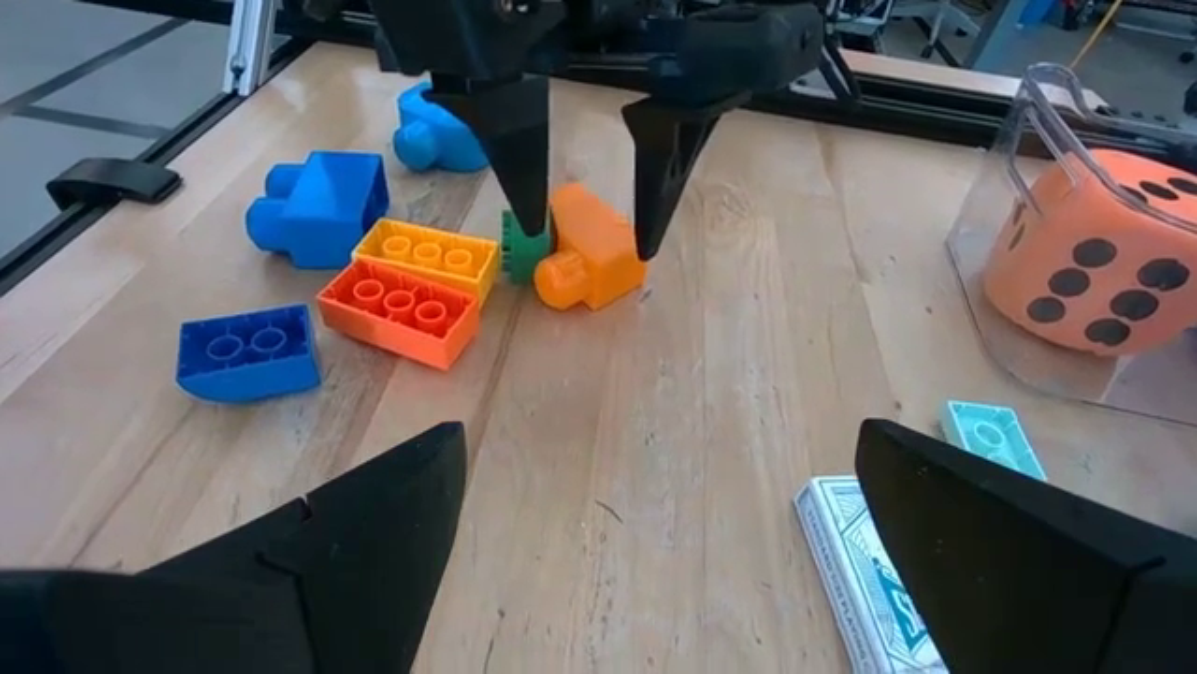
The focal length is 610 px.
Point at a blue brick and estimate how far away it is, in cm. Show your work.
Pixel: (247, 352)
Endpoints: (238, 315), (251, 399)
Apparent size = √((251 − 238)² + (399 − 315)²) = 85 px
Actual size ≈ 3.6 cm
Depth = focal length × actual size / apparent size = 610 × 3.6 / 85 = 25.8 cm
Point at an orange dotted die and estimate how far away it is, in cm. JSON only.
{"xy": [1091, 281], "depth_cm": 29.5}
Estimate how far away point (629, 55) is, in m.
0.221
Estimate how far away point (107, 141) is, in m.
1.801
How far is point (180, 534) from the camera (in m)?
0.208
